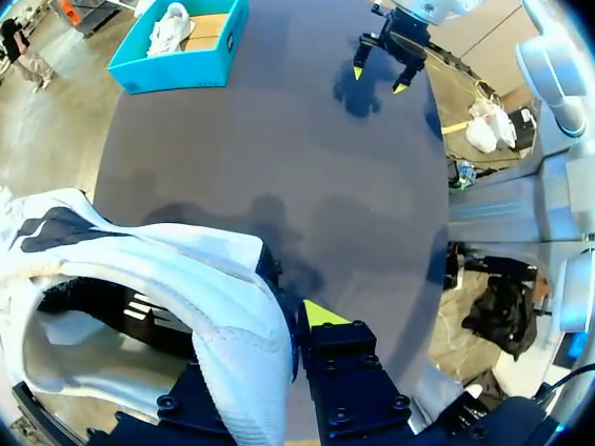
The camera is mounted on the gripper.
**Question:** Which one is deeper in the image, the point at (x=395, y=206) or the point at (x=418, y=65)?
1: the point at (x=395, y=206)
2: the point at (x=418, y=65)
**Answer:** 1

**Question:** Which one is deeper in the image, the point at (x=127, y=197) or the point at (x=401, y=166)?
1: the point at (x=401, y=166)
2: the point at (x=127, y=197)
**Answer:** 1

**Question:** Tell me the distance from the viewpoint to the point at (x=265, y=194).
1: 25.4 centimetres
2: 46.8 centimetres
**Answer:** 2

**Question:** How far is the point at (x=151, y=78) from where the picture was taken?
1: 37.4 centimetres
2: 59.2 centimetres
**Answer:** 1

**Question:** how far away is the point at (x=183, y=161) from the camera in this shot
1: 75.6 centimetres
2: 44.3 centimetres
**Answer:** 2

